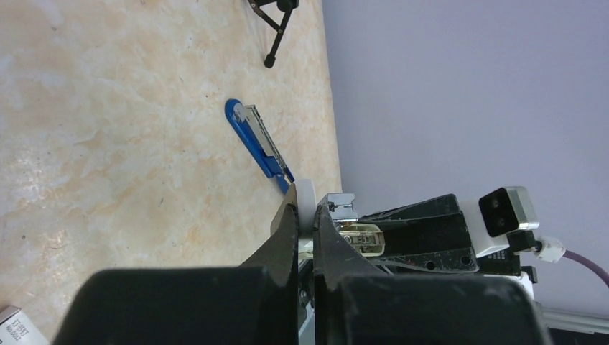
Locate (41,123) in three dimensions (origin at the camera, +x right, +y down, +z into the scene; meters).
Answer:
(-0.208, -0.038, 0.238)

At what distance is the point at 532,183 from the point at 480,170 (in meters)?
0.118

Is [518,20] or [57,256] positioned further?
[518,20]

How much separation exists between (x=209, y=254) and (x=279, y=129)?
267mm

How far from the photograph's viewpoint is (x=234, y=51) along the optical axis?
459mm

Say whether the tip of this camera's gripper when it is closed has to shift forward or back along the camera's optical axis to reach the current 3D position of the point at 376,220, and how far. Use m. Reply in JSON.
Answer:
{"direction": "forward", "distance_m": 0.147}

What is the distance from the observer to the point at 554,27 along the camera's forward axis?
66.4cm

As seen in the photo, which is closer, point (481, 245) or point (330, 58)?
point (481, 245)

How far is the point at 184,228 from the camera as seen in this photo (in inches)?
14.35

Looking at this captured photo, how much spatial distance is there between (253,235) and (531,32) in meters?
0.736

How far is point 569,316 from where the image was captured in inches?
30.77

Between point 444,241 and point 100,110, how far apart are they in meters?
0.344

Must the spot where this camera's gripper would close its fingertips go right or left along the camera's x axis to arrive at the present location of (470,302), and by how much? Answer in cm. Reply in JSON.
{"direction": "right", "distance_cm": 1.7}

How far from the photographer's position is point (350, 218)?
28.8 centimetres

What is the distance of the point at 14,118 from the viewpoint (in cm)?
22.3

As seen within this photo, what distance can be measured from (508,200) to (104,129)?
0.374 meters

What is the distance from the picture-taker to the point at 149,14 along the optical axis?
0.327m

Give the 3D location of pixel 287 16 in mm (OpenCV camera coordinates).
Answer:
(-34, -237, 471)

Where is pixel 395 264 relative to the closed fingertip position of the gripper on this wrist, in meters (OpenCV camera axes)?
(0.078, 0.065, 0.133)

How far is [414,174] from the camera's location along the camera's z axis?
86.2 centimetres

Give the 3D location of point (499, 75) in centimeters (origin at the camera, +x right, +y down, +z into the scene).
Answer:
(44.7, -22.9, 72.4)

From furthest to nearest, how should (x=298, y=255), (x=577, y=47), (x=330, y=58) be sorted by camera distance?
(x=330, y=58) > (x=577, y=47) > (x=298, y=255)

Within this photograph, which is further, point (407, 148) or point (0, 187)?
point (407, 148)

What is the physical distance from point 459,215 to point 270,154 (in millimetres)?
297

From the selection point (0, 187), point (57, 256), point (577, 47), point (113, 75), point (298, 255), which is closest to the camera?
point (298, 255)

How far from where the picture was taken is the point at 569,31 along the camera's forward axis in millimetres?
656

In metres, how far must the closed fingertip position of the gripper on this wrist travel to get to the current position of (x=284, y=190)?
0.417
